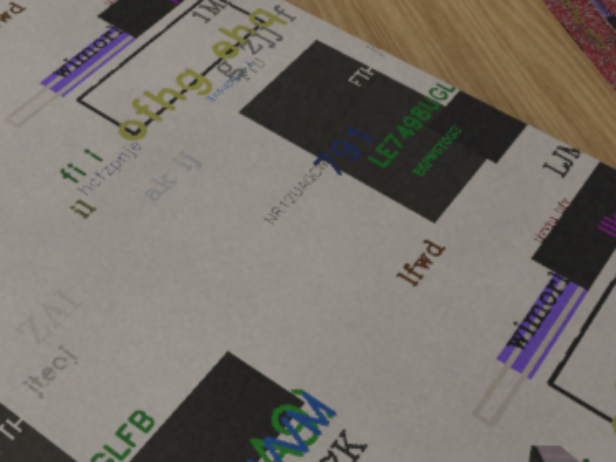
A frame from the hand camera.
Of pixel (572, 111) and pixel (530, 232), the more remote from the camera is pixel (572, 111).
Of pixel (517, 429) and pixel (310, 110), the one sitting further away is pixel (310, 110).
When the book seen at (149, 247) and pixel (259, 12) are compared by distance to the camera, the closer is the book seen at (149, 247).
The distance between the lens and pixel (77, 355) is 19.4 cm.
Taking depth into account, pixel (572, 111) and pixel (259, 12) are 8.8 cm apart.
